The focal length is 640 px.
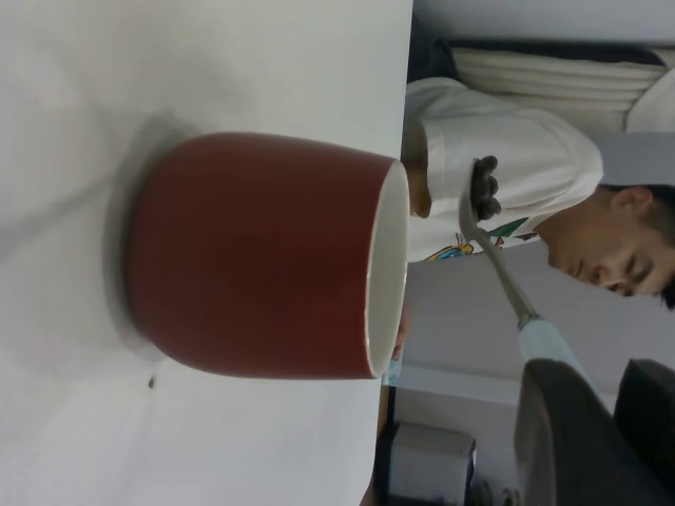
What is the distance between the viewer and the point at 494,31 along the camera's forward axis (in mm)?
1106

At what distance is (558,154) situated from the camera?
1050 millimetres

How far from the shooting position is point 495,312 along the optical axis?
1482 millimetres

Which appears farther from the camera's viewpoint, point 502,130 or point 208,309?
point 502,130

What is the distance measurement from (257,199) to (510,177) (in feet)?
3.001

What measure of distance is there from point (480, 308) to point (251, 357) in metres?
1.314

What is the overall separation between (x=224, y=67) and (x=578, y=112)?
3.473 ft

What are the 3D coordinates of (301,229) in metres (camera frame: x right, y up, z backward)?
(-0.014, 0.010, -0.209)

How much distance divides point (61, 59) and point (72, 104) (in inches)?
0.52

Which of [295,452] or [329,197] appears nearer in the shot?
[329,197]

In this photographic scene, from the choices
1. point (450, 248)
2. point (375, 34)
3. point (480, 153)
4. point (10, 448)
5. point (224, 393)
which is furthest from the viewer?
point (450, 248)

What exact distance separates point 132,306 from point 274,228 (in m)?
0.063

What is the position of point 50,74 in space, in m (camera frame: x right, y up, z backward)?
(-0.084, 0.053, -0.185)

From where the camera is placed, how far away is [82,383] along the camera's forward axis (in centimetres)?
21.4

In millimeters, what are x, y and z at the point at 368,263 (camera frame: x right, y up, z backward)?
(8, -1, -207)

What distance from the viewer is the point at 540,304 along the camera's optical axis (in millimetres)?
1446

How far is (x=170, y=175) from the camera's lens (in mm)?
223

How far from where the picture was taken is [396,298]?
292 millimetres

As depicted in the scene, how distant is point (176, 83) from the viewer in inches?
9.95

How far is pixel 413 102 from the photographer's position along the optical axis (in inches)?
42.98

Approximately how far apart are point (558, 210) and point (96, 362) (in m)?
1.020

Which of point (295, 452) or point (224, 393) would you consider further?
point (295, 452)

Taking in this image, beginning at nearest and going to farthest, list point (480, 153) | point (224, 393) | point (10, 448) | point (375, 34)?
1. point (10, 448)
2. point (224, 393)
3. point (375, 34)
4. point (480, 153)
